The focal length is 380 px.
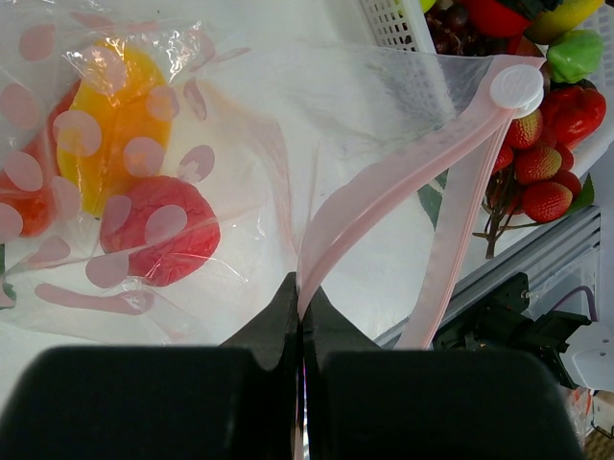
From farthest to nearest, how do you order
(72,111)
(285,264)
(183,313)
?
(285,264)
(183,313)
(72,111)

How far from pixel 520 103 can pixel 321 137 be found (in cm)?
26.7

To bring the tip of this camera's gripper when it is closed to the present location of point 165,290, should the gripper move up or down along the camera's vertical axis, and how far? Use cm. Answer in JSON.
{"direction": "down", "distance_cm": 3.4}

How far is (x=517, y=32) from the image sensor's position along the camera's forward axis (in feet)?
1.115

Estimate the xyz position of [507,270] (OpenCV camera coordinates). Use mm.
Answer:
(310, 58, 581)

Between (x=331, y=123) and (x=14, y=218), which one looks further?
(x=331, y=123)

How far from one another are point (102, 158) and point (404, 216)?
32.8 cm

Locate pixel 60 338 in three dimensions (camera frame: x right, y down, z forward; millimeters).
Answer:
(-212, 90, 317)

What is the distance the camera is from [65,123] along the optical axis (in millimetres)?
254

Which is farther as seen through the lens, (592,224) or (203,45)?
(592,224)

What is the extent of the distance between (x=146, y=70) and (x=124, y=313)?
0.681 ft

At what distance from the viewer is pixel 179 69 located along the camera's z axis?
308 mm

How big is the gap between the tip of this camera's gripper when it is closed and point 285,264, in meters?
0.249

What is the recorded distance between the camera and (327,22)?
1.153ft

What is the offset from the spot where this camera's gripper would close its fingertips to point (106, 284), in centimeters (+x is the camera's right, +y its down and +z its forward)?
(-15.0, 1.9, 12.9)

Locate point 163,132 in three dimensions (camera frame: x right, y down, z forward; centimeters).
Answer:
(-11.2, -7.8, 28.7)

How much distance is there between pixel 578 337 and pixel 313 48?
0.441 m

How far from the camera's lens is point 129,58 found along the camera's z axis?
28.0cm

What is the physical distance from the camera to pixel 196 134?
0.327m

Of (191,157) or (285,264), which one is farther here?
(285,264)

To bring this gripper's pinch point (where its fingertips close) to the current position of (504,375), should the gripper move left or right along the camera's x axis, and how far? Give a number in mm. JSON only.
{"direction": "right", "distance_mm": 19}

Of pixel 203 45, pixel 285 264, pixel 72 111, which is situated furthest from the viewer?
pixel 285 264

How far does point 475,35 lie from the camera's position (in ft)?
1.112

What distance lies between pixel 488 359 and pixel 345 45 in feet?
1.261

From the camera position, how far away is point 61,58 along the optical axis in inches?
10.51

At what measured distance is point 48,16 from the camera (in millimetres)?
259

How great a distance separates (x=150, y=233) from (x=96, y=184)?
0.179 ft
